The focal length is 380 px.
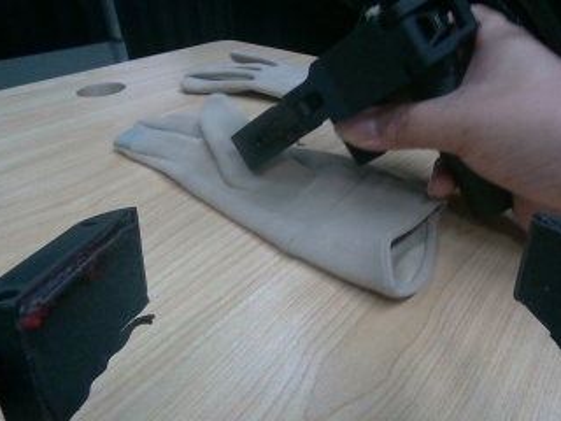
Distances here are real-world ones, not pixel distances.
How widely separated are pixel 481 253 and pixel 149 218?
181 mm

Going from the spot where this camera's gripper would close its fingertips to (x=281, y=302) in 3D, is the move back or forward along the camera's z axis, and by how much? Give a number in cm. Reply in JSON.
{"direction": "forward", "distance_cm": 5.5}

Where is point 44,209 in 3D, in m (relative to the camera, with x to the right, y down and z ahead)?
(-0.141, -0.001, 0.232)

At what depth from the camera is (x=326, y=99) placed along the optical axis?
17.0 cm

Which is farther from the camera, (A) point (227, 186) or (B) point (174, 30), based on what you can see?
(B) point (174, 30)

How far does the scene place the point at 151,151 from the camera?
0.273 m

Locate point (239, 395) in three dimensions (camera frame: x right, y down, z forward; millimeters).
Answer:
(-14, 65, 134)

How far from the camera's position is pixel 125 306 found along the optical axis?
0.278 feet

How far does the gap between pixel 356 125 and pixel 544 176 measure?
0.267 ft

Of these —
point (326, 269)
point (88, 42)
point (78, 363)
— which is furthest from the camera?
point (88, 42)

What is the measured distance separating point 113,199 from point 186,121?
0.260ft

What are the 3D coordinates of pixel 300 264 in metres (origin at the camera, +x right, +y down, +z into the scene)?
(0.010, 0.026, 0.188)

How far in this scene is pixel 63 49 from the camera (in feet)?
4.874

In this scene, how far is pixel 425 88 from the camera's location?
0.169 meters

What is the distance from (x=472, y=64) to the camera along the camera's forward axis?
0.552 feet

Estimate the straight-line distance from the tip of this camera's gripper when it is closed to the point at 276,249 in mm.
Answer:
86

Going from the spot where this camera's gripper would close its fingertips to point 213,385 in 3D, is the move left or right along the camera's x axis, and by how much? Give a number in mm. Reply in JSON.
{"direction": "left", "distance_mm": 38}

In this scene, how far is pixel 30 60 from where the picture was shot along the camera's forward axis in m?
1.421

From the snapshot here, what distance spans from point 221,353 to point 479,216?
5.68 inches

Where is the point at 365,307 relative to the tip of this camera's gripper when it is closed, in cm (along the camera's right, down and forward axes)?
(2.3, 3.5, 5.1)

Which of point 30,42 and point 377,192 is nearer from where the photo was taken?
point 377,192

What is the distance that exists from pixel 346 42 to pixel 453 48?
44 millimetres

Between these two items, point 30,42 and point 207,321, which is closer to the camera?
point 207,321

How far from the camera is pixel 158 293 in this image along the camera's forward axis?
174 mm

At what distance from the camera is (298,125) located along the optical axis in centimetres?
18.3

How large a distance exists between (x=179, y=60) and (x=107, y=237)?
1.599 feet

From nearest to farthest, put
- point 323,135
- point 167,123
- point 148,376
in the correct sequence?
point 148,376 → point 167,123 → point 323,135
